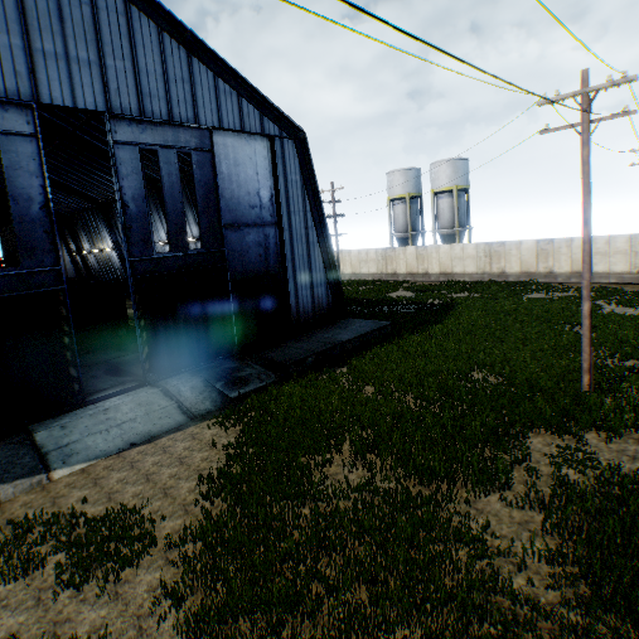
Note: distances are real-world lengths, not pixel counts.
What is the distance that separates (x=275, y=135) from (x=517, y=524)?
18.8 meters

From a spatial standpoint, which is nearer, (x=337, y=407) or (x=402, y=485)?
(x=402, y=485)

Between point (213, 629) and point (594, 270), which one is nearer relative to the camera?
point (213, 629)

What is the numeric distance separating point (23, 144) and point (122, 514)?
11.7 meters

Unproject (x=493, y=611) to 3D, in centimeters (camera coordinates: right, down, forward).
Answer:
(265, 448, 685)

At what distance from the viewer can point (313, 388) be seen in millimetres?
15162

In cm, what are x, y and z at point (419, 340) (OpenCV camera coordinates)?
(485, 98, 2059)

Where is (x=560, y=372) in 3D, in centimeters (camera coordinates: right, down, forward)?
(855, 182, 1538)

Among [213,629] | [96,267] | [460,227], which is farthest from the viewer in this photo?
[96,267]

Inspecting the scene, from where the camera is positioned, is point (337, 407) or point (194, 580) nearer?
point (194, 580)

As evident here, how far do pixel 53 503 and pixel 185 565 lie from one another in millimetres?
4892

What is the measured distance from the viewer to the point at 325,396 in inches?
588

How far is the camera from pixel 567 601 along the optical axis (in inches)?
271

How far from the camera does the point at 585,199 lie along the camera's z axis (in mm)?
12442

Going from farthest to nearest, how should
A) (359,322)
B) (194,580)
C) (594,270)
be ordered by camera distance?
(594,270) > (359,322) > (194,580)

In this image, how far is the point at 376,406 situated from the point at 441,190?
1486 inches

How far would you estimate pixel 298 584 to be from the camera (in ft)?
23.9

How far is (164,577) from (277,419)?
240 inches

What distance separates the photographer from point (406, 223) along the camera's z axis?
49.6m

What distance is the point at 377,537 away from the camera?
8009 millimetres

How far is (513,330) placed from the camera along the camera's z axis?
20.6 m

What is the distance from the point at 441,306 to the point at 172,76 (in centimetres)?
2115

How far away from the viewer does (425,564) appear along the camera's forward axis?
7.54 m
